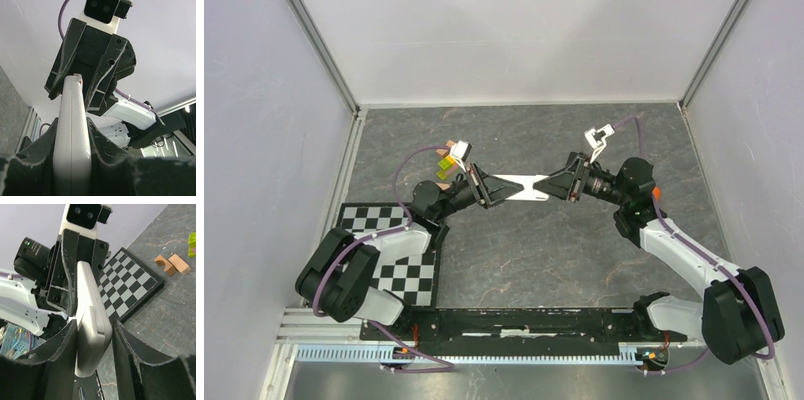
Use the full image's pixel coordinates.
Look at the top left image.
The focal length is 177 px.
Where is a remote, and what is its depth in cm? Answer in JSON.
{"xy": [71, 135], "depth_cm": 8.6}
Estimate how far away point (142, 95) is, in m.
0.823
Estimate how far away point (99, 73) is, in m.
0.201
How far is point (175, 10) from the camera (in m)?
0.671
